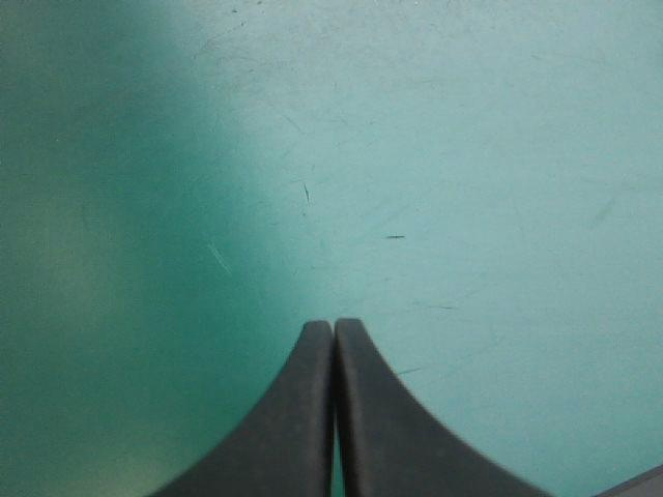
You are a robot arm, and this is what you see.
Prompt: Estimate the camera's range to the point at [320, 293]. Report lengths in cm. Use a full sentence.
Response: The distance from the camera to the point at [320, 293] is 23.4 cm.

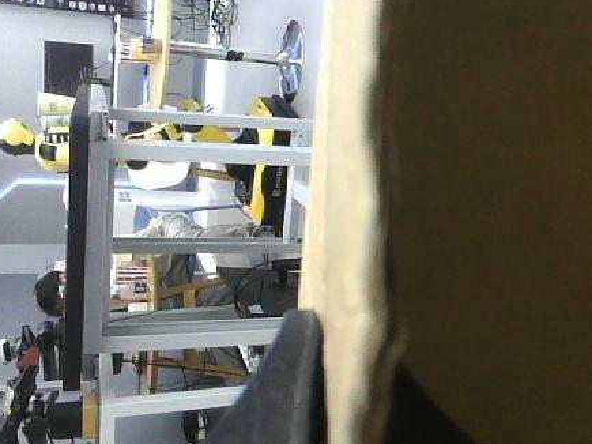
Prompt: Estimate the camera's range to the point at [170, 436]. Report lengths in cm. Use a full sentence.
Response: The distance from the camera to the point at [170, 436] is 329.7 cm.

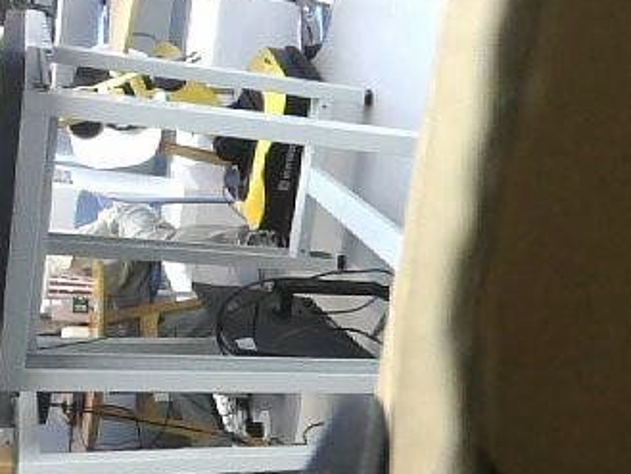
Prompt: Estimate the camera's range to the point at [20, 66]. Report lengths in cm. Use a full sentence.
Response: The distance from the camera to the point at [20, 66] is 215.8 cm.

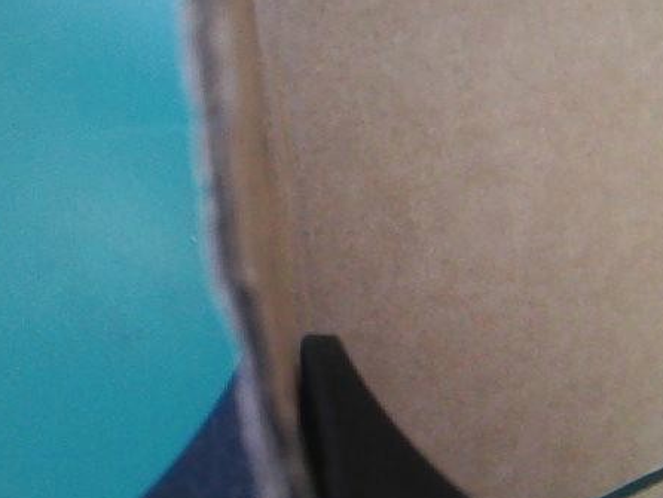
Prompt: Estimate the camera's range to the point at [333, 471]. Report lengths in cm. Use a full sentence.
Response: The distance from the camera to the point at [333, 471] is 8.0 cm.

